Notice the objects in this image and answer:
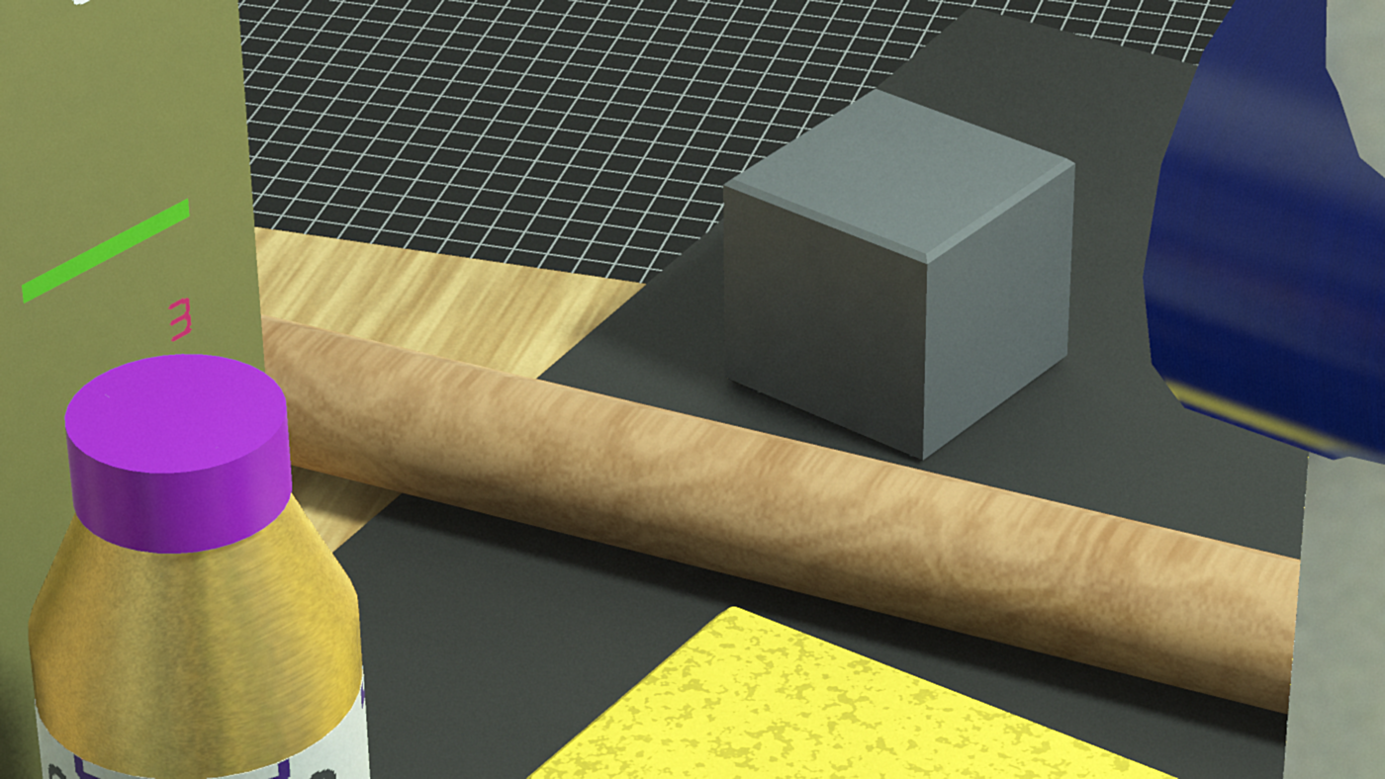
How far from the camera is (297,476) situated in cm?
78.6

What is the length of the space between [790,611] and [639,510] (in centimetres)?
3.1

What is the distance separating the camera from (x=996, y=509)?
0.725 m

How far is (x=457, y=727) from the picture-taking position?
718 millimetres

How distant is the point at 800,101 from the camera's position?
2735mm

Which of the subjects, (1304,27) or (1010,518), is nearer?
(1304,27)

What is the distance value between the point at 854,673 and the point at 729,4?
7.178ft

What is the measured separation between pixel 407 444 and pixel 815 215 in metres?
0.083

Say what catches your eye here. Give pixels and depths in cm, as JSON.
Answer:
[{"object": "bottle", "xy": [193, 591], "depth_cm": 59.0}]

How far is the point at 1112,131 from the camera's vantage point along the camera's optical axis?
0.886m

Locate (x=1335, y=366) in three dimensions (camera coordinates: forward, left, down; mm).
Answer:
(468, -69, -2)

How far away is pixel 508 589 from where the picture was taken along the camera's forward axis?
751 mm

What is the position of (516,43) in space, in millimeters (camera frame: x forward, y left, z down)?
(2804, 113, -222)

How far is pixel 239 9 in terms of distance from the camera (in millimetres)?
2848

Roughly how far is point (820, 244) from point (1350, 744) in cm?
28.7

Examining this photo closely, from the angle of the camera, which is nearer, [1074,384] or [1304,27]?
[1304,27]

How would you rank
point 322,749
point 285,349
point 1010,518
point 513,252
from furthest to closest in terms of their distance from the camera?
point 513,252
point 285,349
point 1010,518
point 322,749

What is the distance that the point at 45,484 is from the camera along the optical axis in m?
0.647
